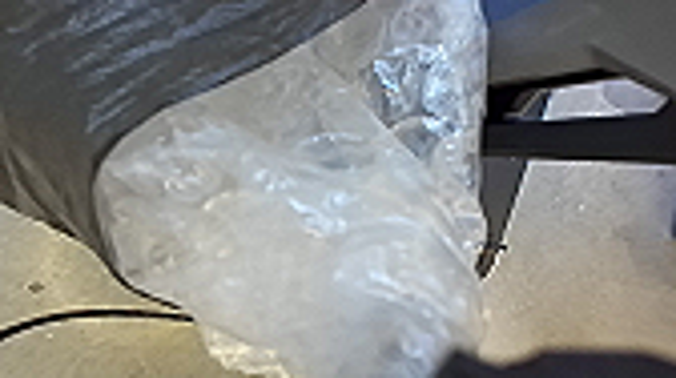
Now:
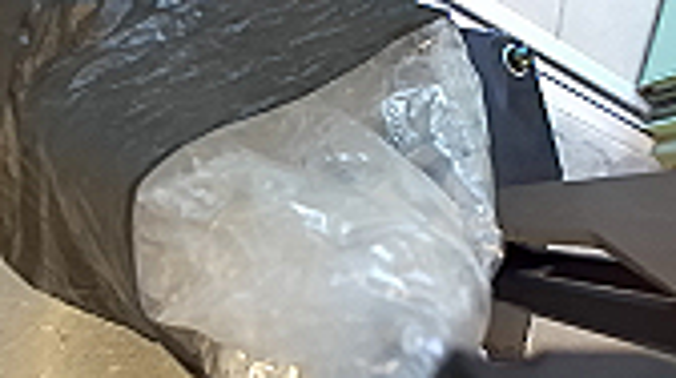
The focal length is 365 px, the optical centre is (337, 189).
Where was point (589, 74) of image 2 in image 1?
out of view
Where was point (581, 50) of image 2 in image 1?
out of view
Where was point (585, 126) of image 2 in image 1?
hidden
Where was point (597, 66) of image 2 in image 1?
out of view
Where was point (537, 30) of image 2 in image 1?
out of view
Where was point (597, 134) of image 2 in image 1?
hidden
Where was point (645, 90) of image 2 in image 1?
out of view
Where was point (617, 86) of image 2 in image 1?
out of view
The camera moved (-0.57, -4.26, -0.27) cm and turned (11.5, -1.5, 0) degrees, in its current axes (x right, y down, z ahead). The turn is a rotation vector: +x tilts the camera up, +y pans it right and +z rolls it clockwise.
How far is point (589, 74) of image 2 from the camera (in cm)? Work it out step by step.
In image 1: out of view, so can't triangulate
Depth ≈ 103.8 cm
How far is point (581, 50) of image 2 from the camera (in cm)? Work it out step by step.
In image 1: out of view, so can't triangulate
Depth ≈ 105.2 cm
